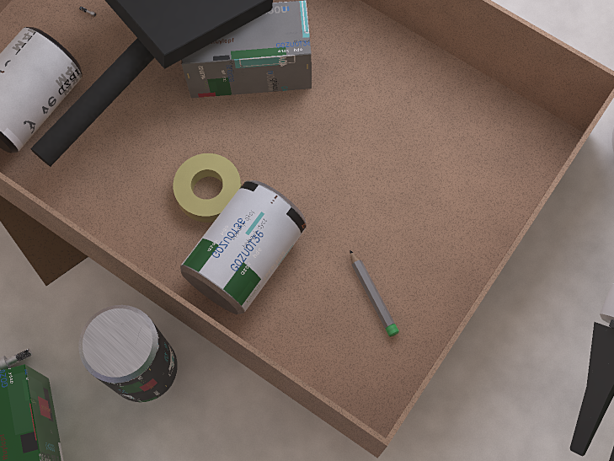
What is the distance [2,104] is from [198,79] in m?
0.190

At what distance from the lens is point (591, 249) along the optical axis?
90.9 centimetres

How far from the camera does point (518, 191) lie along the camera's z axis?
0.926 metres

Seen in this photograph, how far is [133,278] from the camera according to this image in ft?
2.726

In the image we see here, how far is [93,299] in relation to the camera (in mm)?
896

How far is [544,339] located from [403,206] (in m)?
0.189

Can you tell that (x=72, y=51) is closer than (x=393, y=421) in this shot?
No

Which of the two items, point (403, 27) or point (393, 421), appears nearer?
point (393, 421)

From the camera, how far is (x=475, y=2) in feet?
2.860

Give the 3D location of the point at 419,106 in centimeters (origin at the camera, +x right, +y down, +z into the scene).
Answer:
(11.8, -13.0, 95.7)

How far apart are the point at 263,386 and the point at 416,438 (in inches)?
5.98

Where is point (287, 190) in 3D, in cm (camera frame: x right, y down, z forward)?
(-2.0, -4.0, 92.8)

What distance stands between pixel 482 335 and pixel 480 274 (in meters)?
0.060

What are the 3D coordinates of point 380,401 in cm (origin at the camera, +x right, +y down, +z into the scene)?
(6.9, 16.1, 86.0)

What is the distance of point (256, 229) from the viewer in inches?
32.98

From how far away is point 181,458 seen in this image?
0.847 meters

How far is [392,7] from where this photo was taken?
97.0 centimetres

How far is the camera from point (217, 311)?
2.915ft

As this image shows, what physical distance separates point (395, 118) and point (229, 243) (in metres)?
0.239

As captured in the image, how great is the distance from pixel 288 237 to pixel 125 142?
0.708 feet
